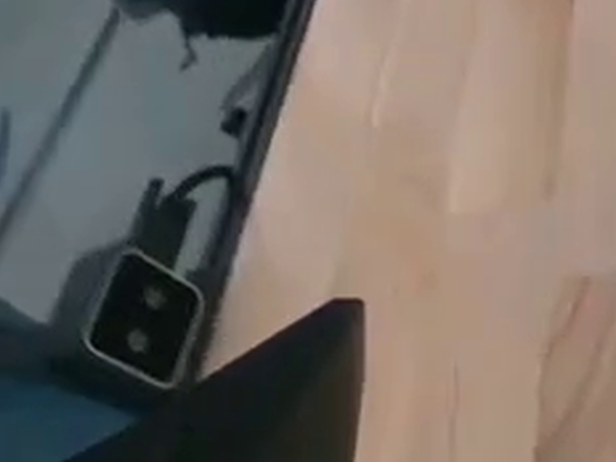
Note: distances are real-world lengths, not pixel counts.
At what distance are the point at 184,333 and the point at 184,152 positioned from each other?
67.01 inches

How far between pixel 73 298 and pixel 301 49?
17.4 centimetres

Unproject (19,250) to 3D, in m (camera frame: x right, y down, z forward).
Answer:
(-0.667, 0.043, 2.226)

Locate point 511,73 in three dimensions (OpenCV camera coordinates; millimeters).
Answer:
(81, -63, 336)

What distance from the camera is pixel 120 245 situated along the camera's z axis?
0.341 m

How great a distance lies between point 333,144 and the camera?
37.9 cm

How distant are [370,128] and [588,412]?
6.63 inches

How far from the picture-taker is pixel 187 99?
213.3 centimetres

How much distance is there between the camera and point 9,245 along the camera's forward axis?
226.1 centimetres

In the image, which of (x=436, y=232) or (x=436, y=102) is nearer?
(x=436, y=232)

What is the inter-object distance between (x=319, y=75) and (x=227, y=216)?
0.266 feet

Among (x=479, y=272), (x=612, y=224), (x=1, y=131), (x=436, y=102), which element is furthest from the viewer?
(x=1, y=131)

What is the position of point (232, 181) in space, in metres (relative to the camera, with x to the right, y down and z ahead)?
(-0.032, -0.023, 0.406)

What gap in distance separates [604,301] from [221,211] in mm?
192

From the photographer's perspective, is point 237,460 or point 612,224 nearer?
point 237,460

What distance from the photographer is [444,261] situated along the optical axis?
305 millimetres

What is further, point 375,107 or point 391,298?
point 375,107

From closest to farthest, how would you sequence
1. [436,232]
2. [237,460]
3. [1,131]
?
[237,460] → [436,232] → [1,131]

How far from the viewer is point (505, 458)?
25.1cm

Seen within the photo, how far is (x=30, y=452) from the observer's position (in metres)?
0.697

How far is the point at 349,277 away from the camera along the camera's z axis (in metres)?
0.330

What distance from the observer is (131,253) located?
1.118ft

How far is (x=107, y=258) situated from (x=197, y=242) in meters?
0.047
